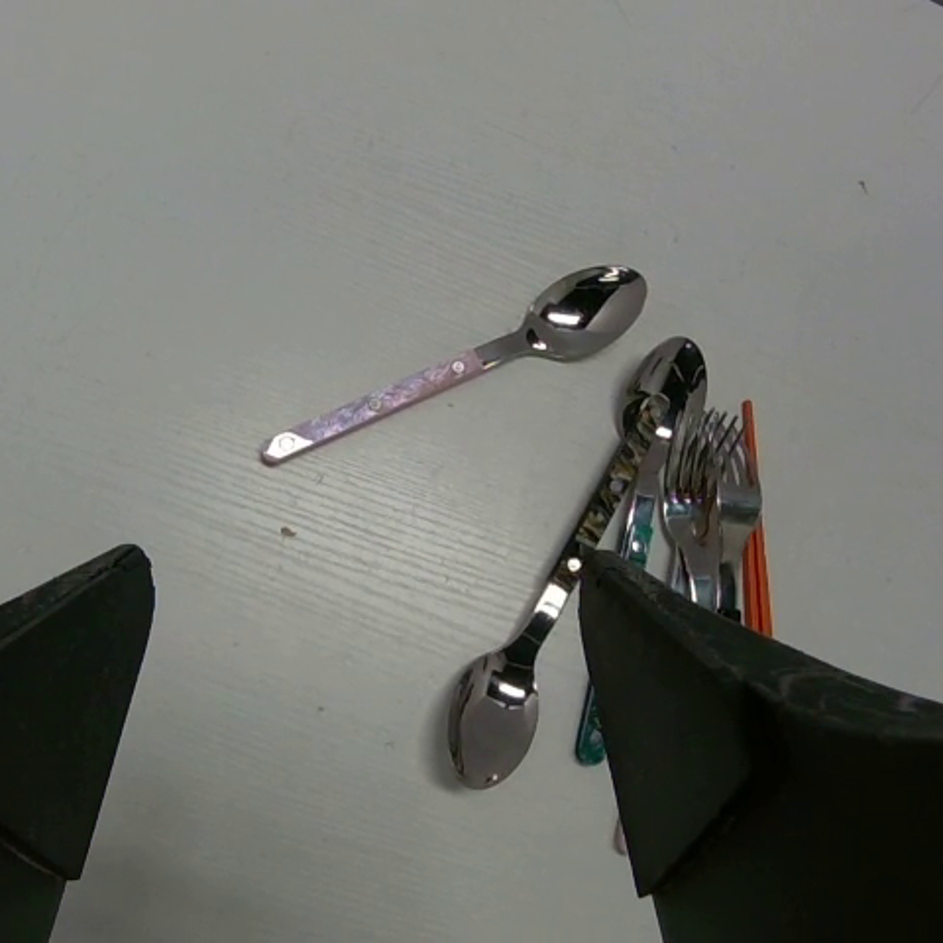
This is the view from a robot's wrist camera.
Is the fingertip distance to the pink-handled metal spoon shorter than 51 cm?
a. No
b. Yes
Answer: b
